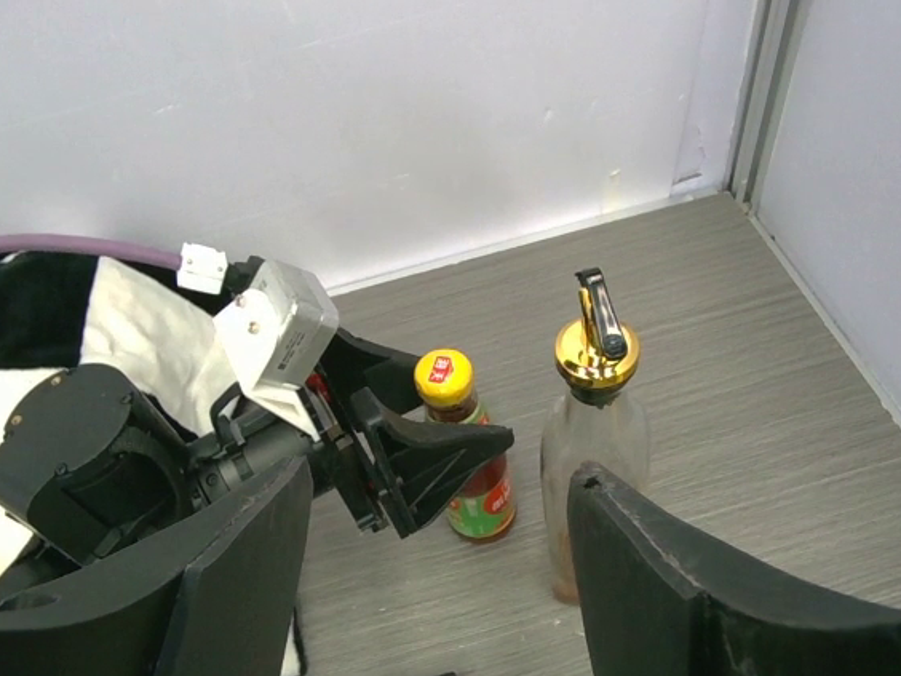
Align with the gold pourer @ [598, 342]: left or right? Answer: Going by the photo, right.
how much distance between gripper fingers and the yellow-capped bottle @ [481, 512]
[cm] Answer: 34 cm.
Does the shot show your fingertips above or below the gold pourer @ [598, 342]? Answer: The fingertips appear below the gold pourer @ [598, 342] in the shot.
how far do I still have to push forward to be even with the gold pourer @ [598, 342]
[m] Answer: Around 0.11 m to go.
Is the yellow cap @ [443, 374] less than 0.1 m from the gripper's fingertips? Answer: No
